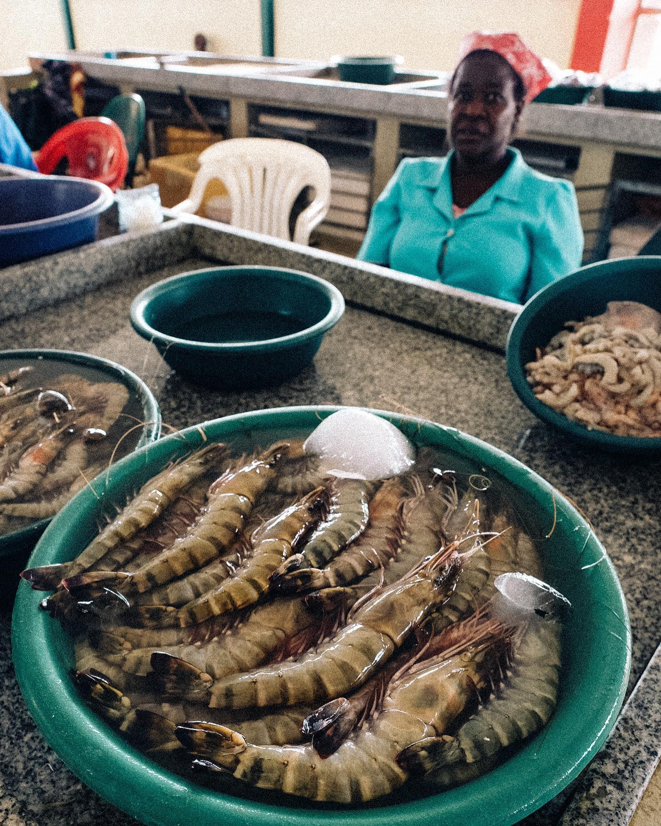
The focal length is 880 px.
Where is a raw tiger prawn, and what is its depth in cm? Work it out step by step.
Pixel: (363, 751)
Endpoints: (200, 766), (483, 684)
Apparent size = sqrt((483 - 200)^2 + (766 - 684)^2) = 295 px
Real size: about 21.9 cm
Depth = focal length * real size / apparent size = 880 * 21.9 / 295 = 65.3 cm
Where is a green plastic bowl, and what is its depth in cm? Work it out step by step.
Pixel: (238, 323)
Endpoints: (134, 326), (338, 320)
Apparent size = sqrt((338 - 134)^2 + (326 - 320)^2) = 204 px
Real size: about 26.9 cm
Depth = focal length * real size / apparent size = 880 * 26.9 / 204 = 116.0 cm
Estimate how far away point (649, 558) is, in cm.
89.3
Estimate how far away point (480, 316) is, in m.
1.22
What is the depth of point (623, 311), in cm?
104.1
